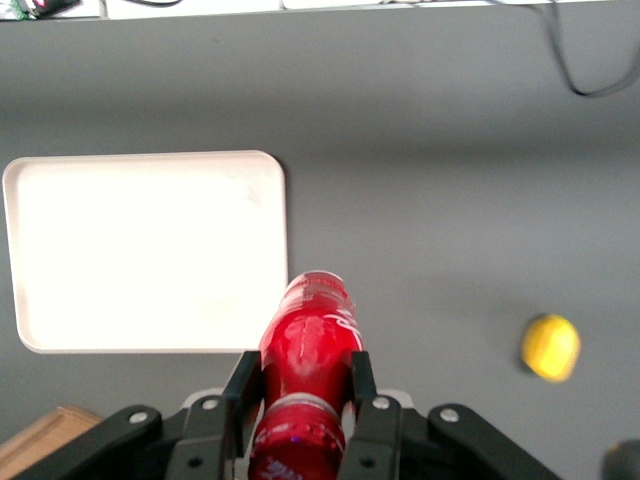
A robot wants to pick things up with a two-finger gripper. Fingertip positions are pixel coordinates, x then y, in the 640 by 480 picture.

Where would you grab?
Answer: [[531, 373], [562, 314]]

